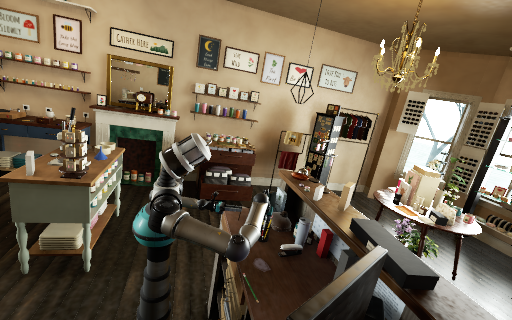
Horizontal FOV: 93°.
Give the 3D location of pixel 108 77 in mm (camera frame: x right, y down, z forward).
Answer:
(-2263, -1266, 3727)

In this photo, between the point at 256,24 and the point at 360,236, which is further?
the point at 256,24

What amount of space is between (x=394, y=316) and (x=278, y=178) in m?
4.096

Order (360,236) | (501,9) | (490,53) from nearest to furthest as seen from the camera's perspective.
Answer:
1. (360,236)
2. (501,9)
3. (490,53)

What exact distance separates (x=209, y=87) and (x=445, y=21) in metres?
3.458

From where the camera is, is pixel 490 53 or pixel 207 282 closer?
pixel 207 282

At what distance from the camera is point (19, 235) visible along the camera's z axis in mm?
1918

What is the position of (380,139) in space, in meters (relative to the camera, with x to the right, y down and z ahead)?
(2.753, -0.453, 5.372)

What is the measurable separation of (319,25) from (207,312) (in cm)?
452.4

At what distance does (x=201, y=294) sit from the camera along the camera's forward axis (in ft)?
7.031

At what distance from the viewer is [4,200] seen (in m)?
2.972

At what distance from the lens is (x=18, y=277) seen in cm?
199.2

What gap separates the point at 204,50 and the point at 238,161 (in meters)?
1.908

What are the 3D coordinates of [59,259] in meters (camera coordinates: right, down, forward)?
(-1.815, 0.919, 2.244)

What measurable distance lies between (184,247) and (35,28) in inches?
144.19

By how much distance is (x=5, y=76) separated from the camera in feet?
11.323

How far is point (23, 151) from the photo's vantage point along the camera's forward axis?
3.774 m

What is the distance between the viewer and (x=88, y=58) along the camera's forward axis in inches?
143.04

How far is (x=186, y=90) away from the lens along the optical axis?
4.106 meters

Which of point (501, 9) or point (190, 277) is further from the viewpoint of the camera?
point (501, 9)

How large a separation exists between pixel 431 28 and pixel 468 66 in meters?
1.529

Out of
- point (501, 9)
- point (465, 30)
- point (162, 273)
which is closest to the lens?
point (162, 273)

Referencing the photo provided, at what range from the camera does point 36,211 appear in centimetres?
189.3
